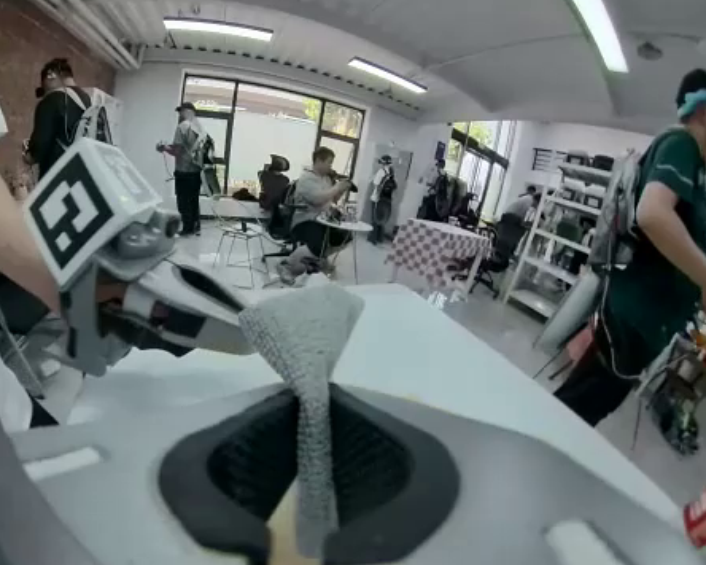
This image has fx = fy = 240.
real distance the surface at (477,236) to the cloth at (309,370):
2.77 meters
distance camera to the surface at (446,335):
0.46 meters
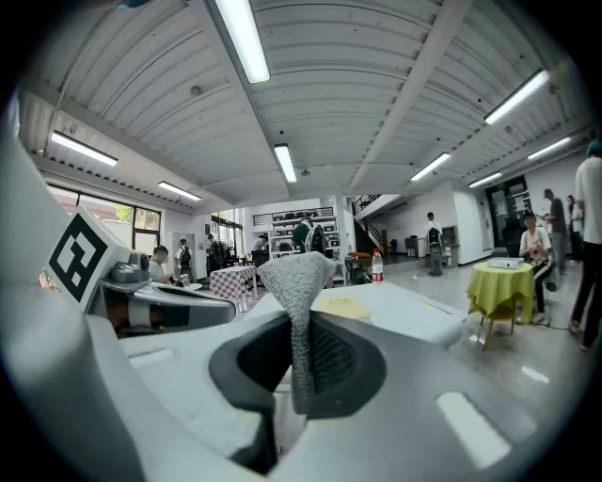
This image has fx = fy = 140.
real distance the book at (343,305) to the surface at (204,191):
4.52 meters
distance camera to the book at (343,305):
0.52 meters
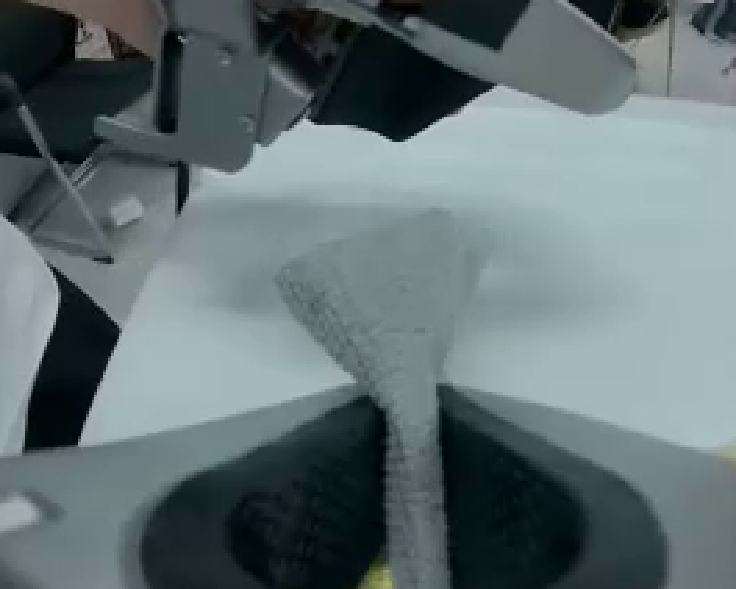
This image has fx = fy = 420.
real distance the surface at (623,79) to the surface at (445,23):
0.06 meters
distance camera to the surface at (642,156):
0.28 meters
